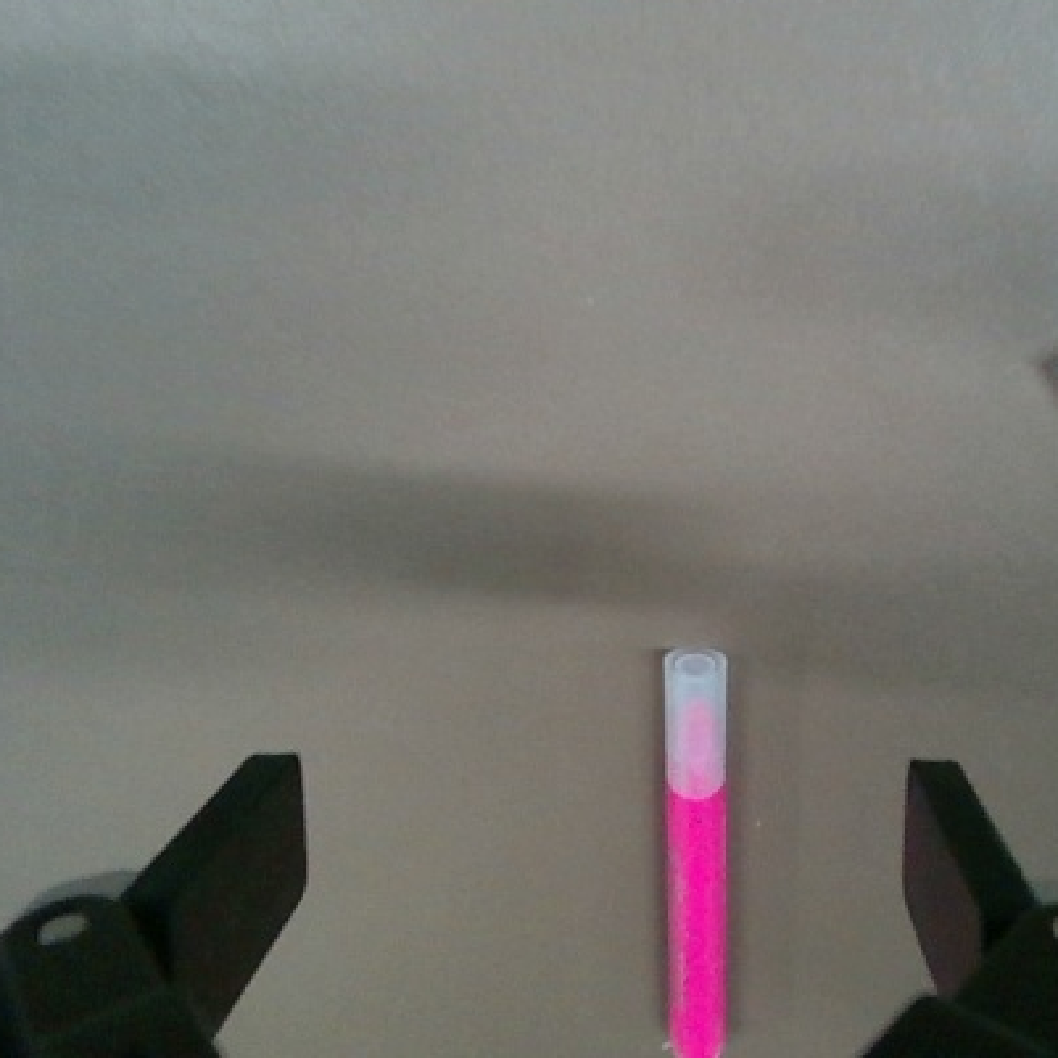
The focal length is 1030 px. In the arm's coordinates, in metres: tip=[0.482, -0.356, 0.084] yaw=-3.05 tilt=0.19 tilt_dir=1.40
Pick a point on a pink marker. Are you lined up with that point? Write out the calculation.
Pink marker: pixel (697, 850)
Spot straight below the gripper: (646, 587)
Error right in the image ≈ 0.012 m
Error up in the image ≈ -0.072 m
Image right, in the arm's axes = (cos(yaw), sin(yaw)) = (cos(-3.05), sin(-3.05)) = (-0.996, -0.091)
Image up, in the arm's axes = (-sin(yaw), cos(yaw)) = (0.091, -0.996)
Move = error right · image right + error up · image up = 0.012 · (-0.996, -0.091) + (-0.072) · (0.091, -0.996) = (-0.019, 0.071) m
Target = tip + move = (0.482, -0.356) + (-0.019, 0.071) = (0.463, -0.285) m
Length of the move = √((-0.019)² + 0.071²) = 0.073 m
Lined up (within 0.02 m)? 0.073 ≥ 0.02, so no
